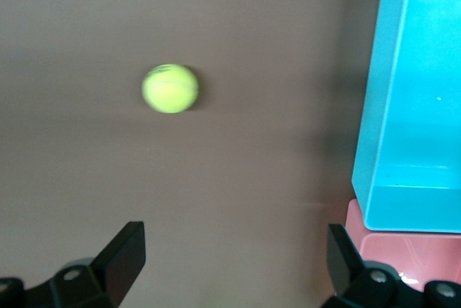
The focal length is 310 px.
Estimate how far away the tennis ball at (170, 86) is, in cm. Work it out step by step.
True span ≈ 6.7 cm
Opposite edges: (170, 64), (170, 113)
Span in pixels = 113 − 64 = 49 px
Depth = focal length × true span / span in pixels = 310 × 6.7 / 49 = 42.4 cm
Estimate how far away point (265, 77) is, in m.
0.446
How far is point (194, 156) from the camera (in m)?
0.487
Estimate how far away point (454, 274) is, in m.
0.566
